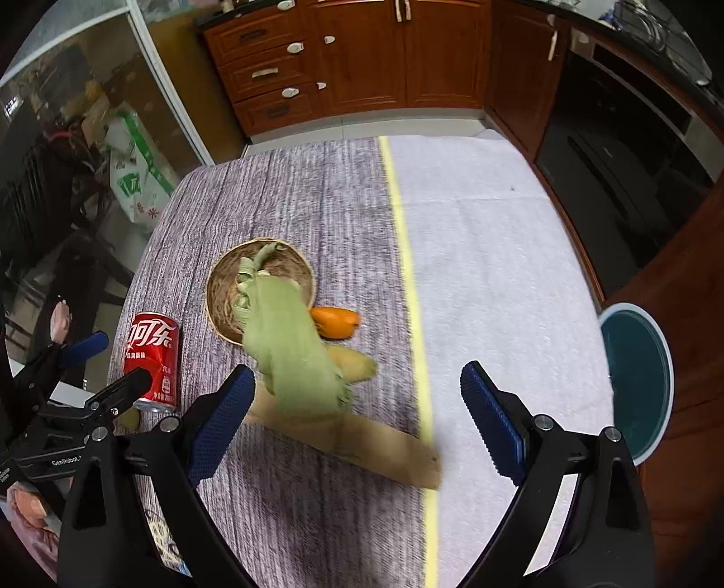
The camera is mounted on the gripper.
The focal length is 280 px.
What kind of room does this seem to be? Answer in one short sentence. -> It looks like a kitchen, with wooden cabinets and a counter.
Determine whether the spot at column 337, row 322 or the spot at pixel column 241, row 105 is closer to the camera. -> the spot at column 337, row 322
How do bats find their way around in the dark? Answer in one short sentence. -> Most bats make high-pitched calls and listen for the echoes.
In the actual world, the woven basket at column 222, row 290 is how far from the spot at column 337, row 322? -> 0.120 m
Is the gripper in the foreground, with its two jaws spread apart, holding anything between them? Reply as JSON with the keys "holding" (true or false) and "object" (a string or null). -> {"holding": false, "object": null}
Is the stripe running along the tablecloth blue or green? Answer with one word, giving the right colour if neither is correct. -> Yellow
